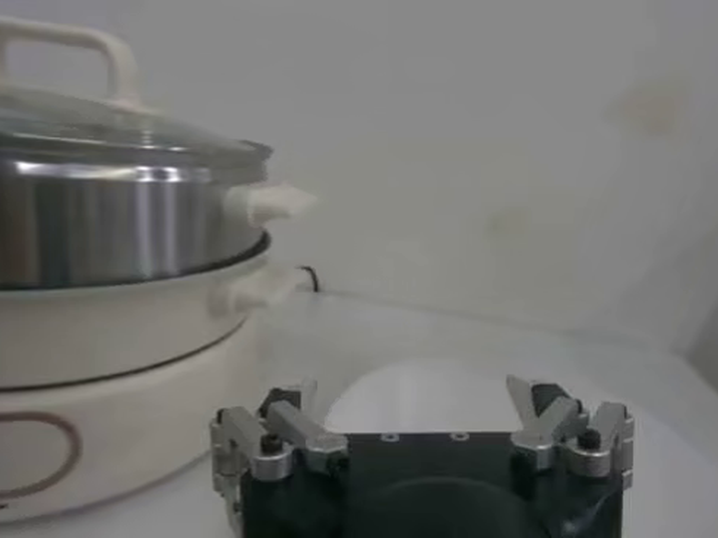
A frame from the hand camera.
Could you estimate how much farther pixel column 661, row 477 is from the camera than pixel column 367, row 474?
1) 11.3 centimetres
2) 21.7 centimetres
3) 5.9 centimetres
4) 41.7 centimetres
2) 21.7 centimetres
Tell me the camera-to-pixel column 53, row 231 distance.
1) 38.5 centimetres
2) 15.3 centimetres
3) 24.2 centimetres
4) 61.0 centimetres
3) 24.2 centimetres
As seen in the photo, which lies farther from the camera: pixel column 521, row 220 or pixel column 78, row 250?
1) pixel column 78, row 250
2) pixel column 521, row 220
2) pixel column 521, row 220
